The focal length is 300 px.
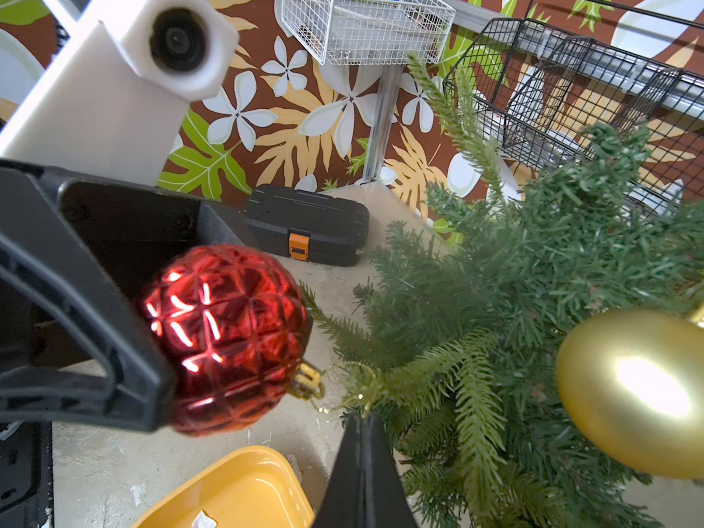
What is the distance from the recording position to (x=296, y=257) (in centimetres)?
58.7

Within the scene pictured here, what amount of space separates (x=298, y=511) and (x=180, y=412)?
0.333m

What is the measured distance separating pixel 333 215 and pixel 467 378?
47.5 cm

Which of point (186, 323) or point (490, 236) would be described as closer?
point (186, 323)

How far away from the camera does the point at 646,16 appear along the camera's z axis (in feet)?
1.162

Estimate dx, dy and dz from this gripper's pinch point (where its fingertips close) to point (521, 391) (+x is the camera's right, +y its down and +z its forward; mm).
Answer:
(85, 12, 57)

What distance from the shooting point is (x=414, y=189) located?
0.782m

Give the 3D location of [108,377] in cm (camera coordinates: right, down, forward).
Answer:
(-5.5, 2.4, 6.9)

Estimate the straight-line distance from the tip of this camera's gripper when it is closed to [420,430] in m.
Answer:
0.164

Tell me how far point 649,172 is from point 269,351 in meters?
0.547

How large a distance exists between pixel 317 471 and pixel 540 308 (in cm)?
32.9

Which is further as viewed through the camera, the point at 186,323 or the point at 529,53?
the point at 529,53

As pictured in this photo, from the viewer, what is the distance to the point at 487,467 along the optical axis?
127mm

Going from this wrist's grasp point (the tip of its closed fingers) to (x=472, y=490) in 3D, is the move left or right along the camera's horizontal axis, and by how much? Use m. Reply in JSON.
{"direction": "right", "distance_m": 0.048}

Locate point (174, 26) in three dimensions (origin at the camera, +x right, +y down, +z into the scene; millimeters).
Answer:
(-60, -76, 103)

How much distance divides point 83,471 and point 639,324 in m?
0.511

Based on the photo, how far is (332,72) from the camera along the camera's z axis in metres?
0.645

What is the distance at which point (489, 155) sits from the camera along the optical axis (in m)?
0.189

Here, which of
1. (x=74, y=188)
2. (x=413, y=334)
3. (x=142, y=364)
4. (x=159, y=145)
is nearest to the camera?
(x=142, y=364)

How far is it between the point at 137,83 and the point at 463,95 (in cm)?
16.6

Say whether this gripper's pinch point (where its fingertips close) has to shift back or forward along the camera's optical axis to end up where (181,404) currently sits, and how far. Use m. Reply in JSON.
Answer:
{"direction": "back", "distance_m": 0.018}

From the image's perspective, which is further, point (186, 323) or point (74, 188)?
point (74, 188)

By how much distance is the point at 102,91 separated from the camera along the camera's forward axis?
0.106 meters

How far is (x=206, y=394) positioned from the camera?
0.077 metres

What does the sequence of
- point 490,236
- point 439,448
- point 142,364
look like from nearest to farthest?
point 142,364 → point 490,236 → point 439,448

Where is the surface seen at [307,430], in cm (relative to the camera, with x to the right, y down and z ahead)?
(-5.8, 20.7, 39.8)

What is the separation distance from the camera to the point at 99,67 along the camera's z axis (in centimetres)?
10.1
